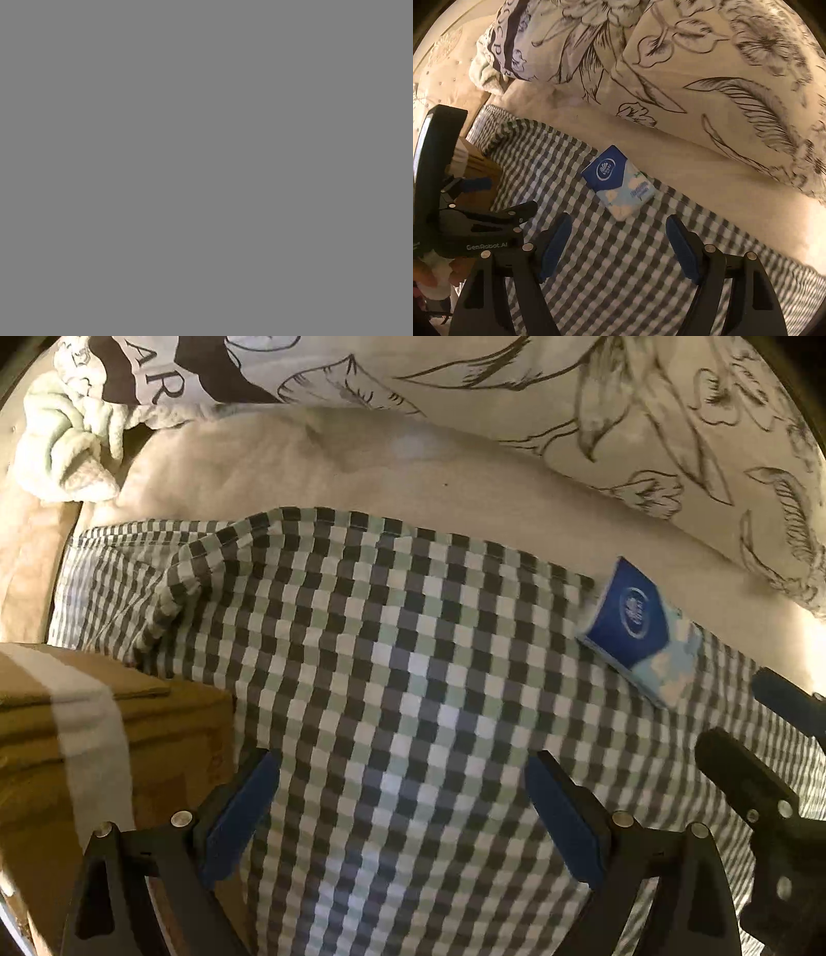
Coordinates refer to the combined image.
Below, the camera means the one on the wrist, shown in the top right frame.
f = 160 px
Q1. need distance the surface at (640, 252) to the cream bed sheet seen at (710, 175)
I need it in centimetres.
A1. 11.9 cm.

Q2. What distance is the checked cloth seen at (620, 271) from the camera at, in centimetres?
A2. 15.9 cm.

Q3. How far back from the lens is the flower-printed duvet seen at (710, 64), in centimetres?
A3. 8.6 cm.

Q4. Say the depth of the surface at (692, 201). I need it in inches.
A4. 6.4 in.

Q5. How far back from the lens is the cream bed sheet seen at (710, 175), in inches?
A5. 6.5 in.

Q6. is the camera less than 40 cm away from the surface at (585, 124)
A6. Yes.

